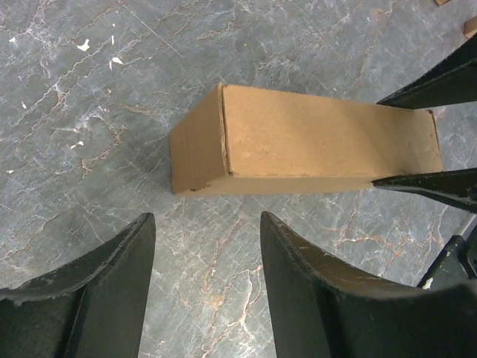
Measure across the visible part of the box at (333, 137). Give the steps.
Real span: about 19.7 cm
Opposite edges: (170, 141), (436, 135)
Span in pixels = sqrt((436 - 170)^2 + (141 - 135)^2) = 266 px
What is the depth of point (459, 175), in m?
0.17
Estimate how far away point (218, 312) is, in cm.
24.3
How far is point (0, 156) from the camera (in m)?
0.20
